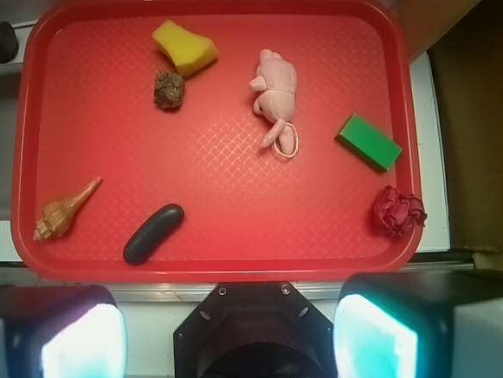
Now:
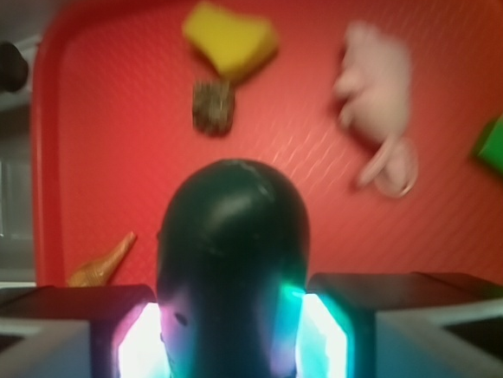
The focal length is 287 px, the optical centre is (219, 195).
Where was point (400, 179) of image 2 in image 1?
[289, 147]
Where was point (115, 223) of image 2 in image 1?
[85, 170]
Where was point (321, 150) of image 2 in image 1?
[241, 127]
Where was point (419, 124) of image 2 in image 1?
[303, 115]
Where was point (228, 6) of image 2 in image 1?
[185, 24]
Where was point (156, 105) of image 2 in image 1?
[126, 85]
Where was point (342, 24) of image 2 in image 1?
[260, 47]
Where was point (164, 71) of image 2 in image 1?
[134, 62]
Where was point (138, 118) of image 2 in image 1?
[110, 93]
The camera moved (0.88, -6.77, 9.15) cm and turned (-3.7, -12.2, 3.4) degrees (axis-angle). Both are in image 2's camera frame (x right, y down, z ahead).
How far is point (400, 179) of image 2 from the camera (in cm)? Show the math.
In image 1: (289, 147)
Lens distortion: too large to triangulate
Estimated depth ≈ 19.9 cm
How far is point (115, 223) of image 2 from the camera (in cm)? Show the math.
In image 1: (85, 170)
Lens distortion: small
Corrected for the turn = (85, 170) rotated by (3.7, 12.2, -3.4) degrees = (151, 159)
Shift in y = 159 - 223 = -64 px
Pixels from centre = 159 - 195 = -36 px
Depth = (focal length * move down - pixels from centre * move ahead) / shift = (287 * (-6.77) - (-36) * 9.15) / (-64) = (-1942.99 - (-329.4)) / (-64) = -1613.59 / (-64) = 25.2 cm
